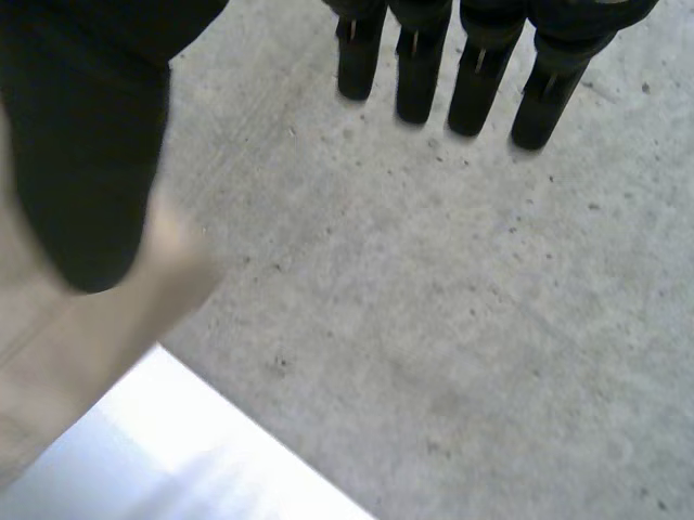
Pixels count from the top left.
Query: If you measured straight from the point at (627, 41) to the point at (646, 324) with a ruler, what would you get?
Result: The real-world distance between the point at (627, 41) and the point at (646, 324) is approximately 334 millimeters.
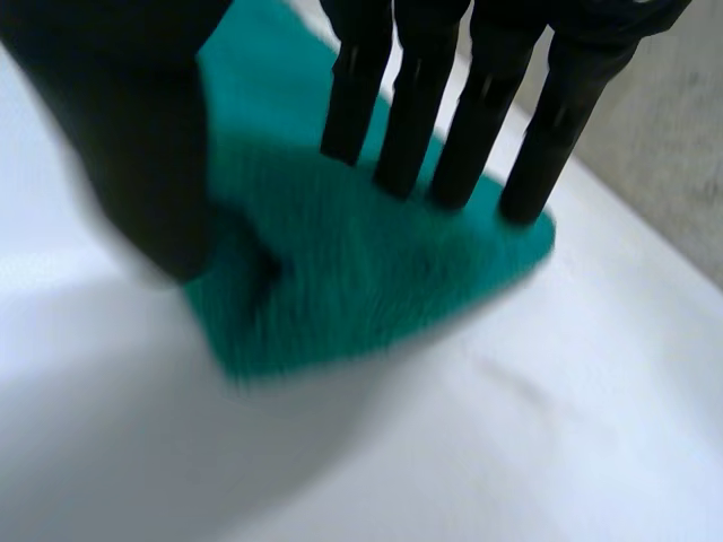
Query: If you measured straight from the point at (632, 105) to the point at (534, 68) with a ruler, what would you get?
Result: The real-world distance between the point at (632, 105) and the point at (534, 68) is approximately 145 millimeters.
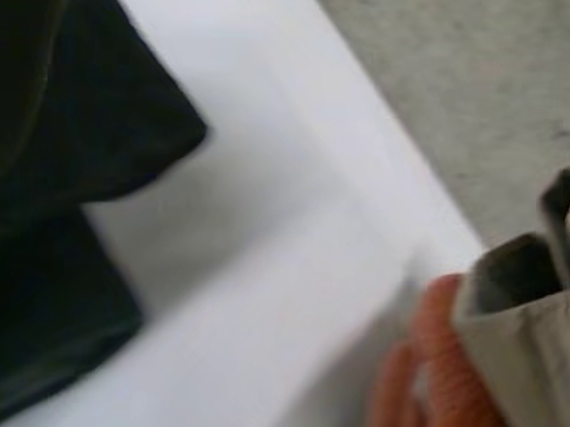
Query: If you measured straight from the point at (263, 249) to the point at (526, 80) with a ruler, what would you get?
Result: The real-world distance between the point at (263, 249) and the point at (526, 80) is approximately 317 millimeters.
